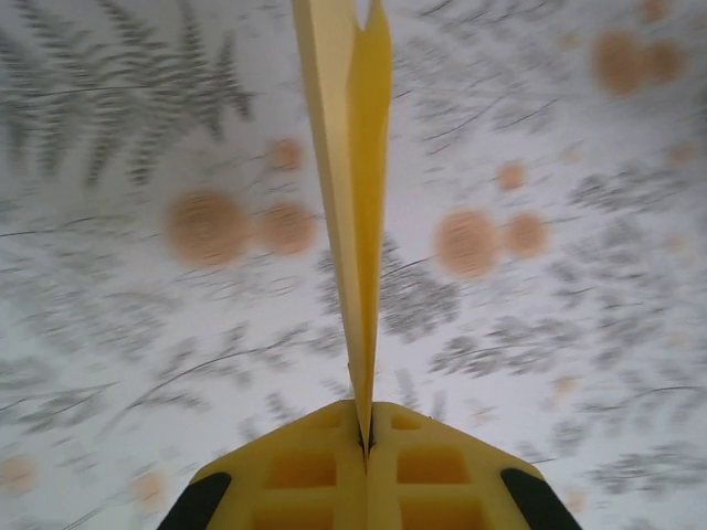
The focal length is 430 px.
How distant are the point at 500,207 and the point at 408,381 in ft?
0.395

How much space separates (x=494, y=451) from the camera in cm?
6.8

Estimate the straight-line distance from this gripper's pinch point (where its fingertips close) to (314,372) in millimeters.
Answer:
143

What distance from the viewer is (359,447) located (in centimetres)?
7.2

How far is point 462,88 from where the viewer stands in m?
0.262

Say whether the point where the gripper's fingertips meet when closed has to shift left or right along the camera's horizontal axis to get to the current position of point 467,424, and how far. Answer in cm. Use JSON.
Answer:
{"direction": "right", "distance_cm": 6.4}

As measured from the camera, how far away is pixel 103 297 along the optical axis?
0.679 feet

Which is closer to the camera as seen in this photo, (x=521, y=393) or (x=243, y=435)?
(x=243, y=435)

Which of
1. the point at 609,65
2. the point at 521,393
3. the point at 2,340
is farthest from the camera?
the point at 609,65

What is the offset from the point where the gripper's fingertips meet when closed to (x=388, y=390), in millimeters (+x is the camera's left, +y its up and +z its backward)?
(-16, -36, -149)

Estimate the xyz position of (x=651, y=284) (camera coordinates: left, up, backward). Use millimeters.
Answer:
(-203, -13, -295)

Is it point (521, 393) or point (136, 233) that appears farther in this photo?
point (521, 393)

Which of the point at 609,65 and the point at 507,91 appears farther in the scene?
the point at 609,65

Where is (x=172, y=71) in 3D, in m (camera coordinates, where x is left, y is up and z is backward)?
(0.095, 0.100, -0.219)

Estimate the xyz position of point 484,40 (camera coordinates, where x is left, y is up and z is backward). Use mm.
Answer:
(-79, 141, -267)

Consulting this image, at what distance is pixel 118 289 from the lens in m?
0.209

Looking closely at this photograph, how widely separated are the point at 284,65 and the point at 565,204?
0.193 meters

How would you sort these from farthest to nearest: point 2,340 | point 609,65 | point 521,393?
point 609,65, point 521,393, point 2,340

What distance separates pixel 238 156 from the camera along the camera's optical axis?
226 mm

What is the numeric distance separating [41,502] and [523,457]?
25.7 centimetres

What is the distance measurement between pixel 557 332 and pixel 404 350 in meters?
0.104

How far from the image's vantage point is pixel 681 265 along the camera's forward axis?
0.302 metres

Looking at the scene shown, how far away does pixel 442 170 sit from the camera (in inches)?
10.09

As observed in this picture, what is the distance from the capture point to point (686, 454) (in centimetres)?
29.7

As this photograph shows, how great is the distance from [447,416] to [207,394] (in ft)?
0.445

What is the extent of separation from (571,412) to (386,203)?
180mm

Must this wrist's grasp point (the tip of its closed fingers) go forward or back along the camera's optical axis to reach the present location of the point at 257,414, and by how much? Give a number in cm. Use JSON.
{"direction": "forward", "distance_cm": 13.0}
